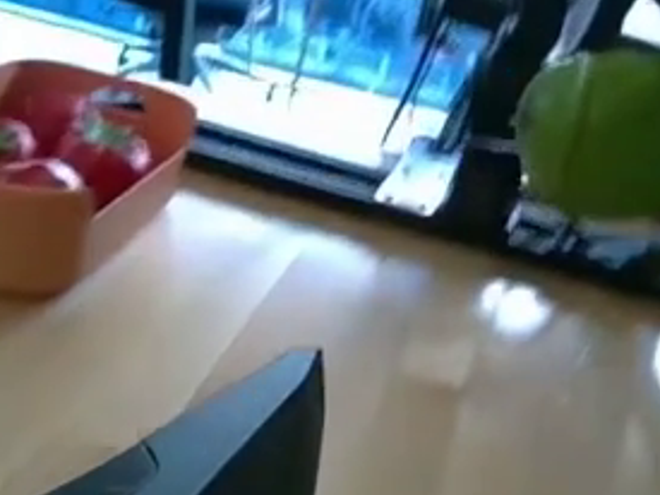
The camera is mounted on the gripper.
[INFO] nearest pick (pixel (x=421, y=128), pixel (x=46, y=80)): pixel (x=46, y=80)
[INFO] nearest pick (pixel (x=97, y=306), pixel (x=399, y=128)): pixel (x=97, y=306)
[INFO] nearest pick (pixel (x=361, y=85), pixel (x=246, y=159)): pixel (x=246, y=159)
[INFO] pixel (x=392, y=191) depth (cm): 64.9
